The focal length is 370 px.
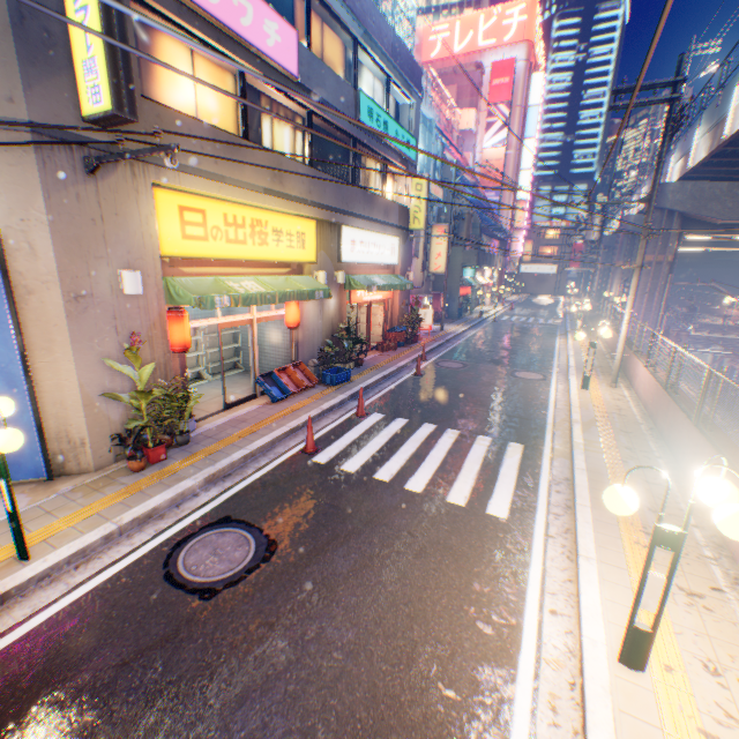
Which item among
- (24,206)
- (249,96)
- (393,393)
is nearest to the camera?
(24,206)

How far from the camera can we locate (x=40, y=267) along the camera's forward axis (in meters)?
5.94

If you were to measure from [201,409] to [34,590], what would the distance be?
571 centimetres

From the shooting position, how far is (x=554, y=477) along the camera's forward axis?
7660 mm

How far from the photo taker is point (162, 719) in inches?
135

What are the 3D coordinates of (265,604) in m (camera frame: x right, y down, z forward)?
(-1.31, 2.94, 4.62)

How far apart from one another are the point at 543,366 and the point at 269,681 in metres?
16.0

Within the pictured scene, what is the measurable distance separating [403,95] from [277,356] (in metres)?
13.1

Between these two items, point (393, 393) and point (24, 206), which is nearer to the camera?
point (24, 206)

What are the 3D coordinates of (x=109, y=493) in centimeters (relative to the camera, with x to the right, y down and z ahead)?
(-448, 214, 636)

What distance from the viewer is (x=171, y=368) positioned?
809cm

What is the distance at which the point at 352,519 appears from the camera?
623 cm

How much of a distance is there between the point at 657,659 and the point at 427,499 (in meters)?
3.59

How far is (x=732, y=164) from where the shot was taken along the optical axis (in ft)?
61.4

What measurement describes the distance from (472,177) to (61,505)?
45.2 m

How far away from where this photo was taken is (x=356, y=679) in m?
3.81

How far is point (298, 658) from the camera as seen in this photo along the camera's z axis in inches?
157

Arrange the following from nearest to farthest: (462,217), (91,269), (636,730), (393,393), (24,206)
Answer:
(636,730)
(24,206)
(91,269)
(393,393)
(462,217)

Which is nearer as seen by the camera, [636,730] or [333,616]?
[636,730]

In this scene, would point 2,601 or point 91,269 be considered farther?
point 91,269

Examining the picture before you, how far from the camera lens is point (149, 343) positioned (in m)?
7.56

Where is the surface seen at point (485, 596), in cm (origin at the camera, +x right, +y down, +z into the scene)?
(152, 296, 483)

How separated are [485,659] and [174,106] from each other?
1107cm
